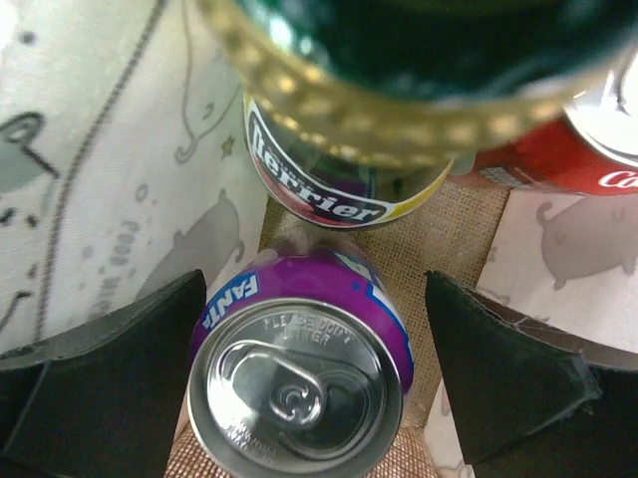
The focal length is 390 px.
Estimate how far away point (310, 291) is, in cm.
9.5
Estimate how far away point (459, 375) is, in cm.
11.3
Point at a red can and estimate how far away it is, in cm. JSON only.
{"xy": [581, 153], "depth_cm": 8.4}
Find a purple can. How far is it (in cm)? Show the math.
Location: (302, 373)
Edge pixels: (194, 358), (413, 358)
Span in pixels = 413 - 194 = 219 px
True span ≈ 5.5 cm
Depth = focal length * true span / span in pixels = 390 * 5.5 / 219 = 9.8 cm
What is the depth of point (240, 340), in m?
0.09
